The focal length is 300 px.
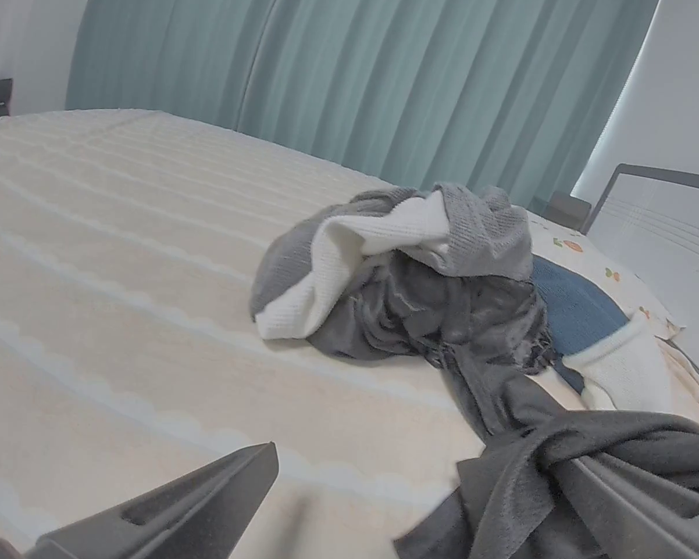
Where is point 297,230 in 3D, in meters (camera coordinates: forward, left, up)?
(0.243, 0.042, 0.039)

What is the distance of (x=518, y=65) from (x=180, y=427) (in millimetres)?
1633

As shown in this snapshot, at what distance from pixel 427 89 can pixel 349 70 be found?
0.375 meters

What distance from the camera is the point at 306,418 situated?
0.543ft

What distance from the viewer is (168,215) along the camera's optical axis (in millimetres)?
341

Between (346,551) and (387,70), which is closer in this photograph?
(346,551)

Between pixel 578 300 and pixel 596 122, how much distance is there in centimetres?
148.4

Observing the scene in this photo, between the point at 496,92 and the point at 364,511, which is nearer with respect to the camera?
the point at 364,511

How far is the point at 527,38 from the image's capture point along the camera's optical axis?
1.004m

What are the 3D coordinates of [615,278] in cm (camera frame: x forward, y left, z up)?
(49.9, -57.2, 1.3)

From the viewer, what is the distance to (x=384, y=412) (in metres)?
0.183

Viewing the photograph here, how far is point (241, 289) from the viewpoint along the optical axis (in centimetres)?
25.8

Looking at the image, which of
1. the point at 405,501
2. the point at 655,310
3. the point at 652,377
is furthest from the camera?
the point at 655,310

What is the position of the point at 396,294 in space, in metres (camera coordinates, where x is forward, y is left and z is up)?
(0.198, -0.031, -0.010)

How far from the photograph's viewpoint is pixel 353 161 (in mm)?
1439

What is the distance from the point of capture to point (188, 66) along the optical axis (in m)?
1.409

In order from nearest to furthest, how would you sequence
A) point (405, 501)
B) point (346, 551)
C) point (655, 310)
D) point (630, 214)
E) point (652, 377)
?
point (346, 551), point (405, 501), point (652, 377), point (655, 310), point (630, 214)

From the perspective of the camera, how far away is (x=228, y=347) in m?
0.197

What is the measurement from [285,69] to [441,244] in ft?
5.120

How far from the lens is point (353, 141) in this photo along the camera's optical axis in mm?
1398

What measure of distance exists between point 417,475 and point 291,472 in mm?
70

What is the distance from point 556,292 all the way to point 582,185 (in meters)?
1.334
